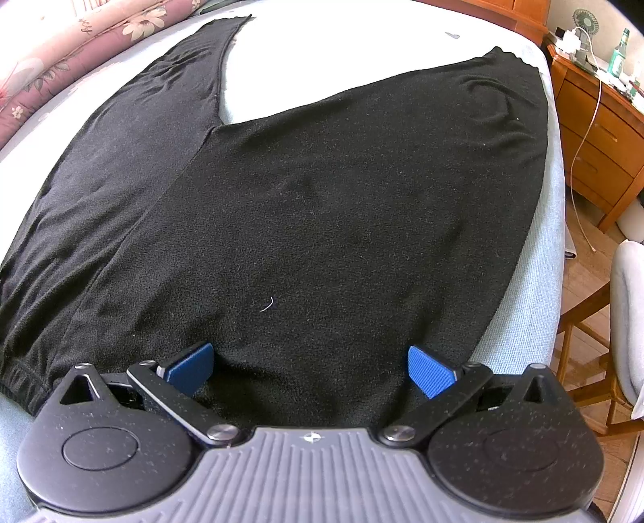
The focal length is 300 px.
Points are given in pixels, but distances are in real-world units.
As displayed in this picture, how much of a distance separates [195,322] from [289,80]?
29.7cm

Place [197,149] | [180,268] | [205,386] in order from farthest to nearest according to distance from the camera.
[197,149] → [180,268] → [205,386]

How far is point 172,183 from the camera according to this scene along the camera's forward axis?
22.4 cm

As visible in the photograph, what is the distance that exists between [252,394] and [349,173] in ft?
0.54

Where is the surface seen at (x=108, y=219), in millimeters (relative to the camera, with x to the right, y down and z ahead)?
(-176, -49, 213)

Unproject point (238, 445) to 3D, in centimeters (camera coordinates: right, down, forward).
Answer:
(-1.5, 3.5, 5.4)

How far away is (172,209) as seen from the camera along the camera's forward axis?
20.8cm

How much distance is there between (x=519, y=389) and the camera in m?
0.07

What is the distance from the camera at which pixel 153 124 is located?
28.1 centimetres

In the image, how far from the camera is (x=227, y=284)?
0.17 metres

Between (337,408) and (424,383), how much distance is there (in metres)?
0.05

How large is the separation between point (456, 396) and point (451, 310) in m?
0.10

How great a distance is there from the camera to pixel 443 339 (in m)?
0.16

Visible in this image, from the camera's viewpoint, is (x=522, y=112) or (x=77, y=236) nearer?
(x=77, y=236)

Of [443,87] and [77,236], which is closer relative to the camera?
[77,236]

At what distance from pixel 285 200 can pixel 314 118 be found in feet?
0.35

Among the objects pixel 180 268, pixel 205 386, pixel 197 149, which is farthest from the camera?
pixel 197 149

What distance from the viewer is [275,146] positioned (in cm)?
23.4

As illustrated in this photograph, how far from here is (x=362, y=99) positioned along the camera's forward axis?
269 mm

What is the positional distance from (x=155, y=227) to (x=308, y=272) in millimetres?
122

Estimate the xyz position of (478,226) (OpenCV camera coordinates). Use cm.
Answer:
(12.0, -3.5, 19.0)

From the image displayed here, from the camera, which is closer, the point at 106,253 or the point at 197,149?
the point at 106,253

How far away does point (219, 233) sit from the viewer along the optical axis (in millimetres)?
193
